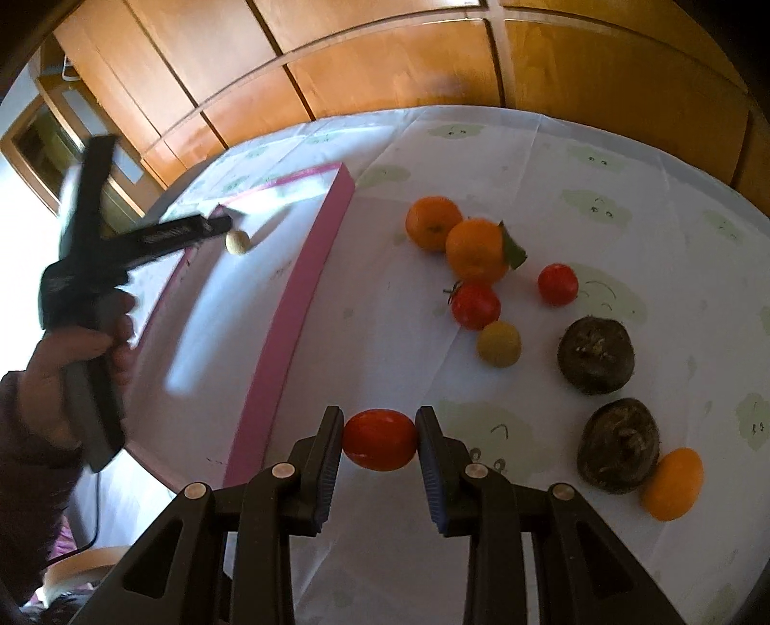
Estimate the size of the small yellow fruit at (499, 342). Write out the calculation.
Physical size ≈ 2.4 cm
Edge pixels: (499, 320), (499, 367)
Size in the image = 367 - 320 = 47 px
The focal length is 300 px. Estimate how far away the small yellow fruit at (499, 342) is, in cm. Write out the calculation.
Depth = focal length × physical size / size in the image = 300 × 2.4 / 47 = 15.3 cm
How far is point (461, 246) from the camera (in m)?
0.160
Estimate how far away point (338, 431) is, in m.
0.100
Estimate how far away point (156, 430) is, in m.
0.201
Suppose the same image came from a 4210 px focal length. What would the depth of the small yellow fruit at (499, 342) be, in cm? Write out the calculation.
Depth = focal length × physical size / size in the image = 4210 × 2.4 / 47 = 215.0 cm
